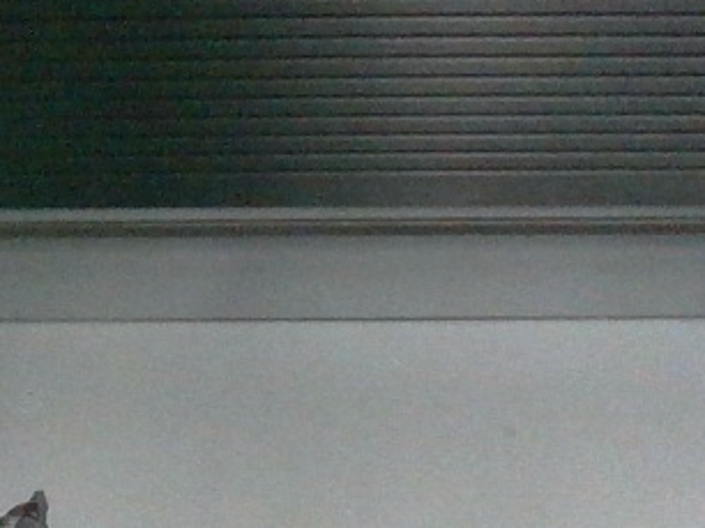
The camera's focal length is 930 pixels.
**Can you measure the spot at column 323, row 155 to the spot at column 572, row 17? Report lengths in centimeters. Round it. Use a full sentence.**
The direct distance between the spot at column 323, row 155 and the spot at column 572, row 17 works out to 30 cm.

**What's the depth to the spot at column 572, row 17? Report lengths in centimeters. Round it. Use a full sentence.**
In camera coordinates, the spot at column 572, row 17 has a depth of 99 cm.

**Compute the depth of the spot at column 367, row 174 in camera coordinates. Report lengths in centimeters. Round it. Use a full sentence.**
The spot at column 367, row 174 sits 106 cm from the camera.

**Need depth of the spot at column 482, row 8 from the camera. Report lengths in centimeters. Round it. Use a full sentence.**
The depth at the spot at column 482, row 8 is 99 cm.

